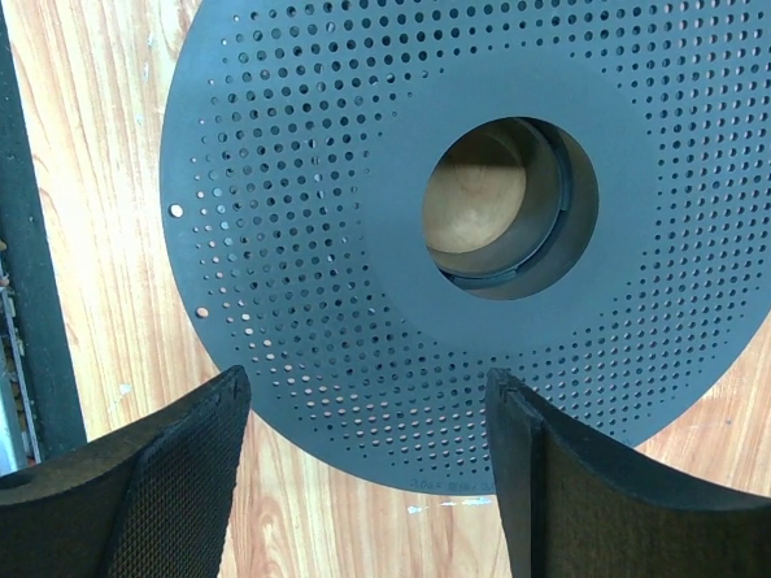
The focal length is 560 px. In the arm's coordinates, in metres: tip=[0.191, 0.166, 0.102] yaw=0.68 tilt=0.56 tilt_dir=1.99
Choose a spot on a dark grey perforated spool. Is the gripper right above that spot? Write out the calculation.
Dark grey perforated spool: at (329, 91)
Going straight down, the gripper lands at: (359, 346)
Gap right in the image ≈ -0.006 m
Gap up in the image ≈ 0.073 m
Image right, in the arm's axes = (cos(yaw), sin(yaw)) = (cos(0.68), sin(0.68)) = (0.778, 0.629)
Image up, in the arm's axes = (-sin(yaw), cos(yaw)) = (-0.629, 0.778)
Move = gap right × image right + gap up × image up = -0.006 × (0.778, 0.629) + 0.073 × (-0.629, 0.778) = (-0.051, 0.053) m
Target = tip + move = (0.191, 0.166) + (-0.051, 0.053) = (0.140, 0.219) m
Length of the move = √((-0.051)² + 0.053²) = 0.074 m
Lined up (within 0.02 m)? 0.074 ≥ 0.02, so no
